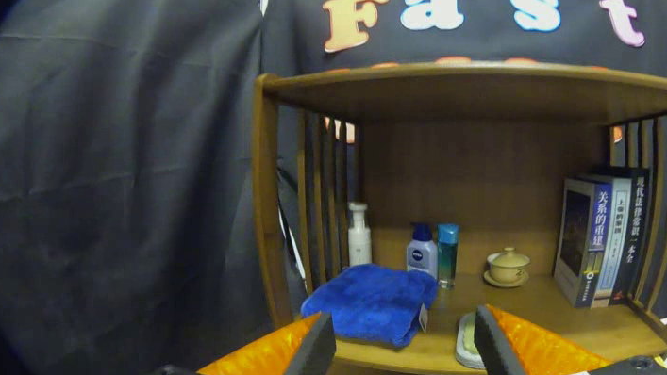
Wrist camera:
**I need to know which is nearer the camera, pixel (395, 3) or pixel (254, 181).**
pixel (254, 181)

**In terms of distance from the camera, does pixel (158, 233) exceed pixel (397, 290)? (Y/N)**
Y

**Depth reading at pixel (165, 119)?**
83.7 centimeters

